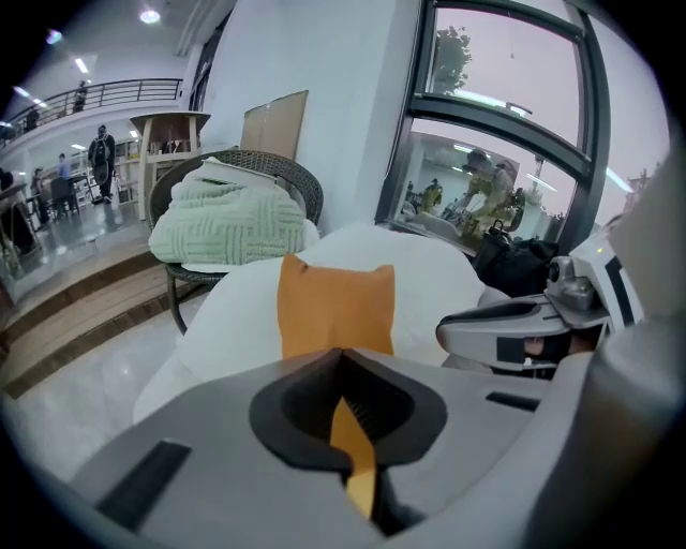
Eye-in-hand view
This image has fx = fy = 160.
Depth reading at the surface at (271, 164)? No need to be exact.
approximately 553 mm
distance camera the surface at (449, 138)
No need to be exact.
approximately 606 mm
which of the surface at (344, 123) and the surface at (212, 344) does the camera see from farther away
the surface at (344, 123)
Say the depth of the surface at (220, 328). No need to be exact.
approximately 202 mm
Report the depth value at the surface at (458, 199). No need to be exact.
approximately 747 mm
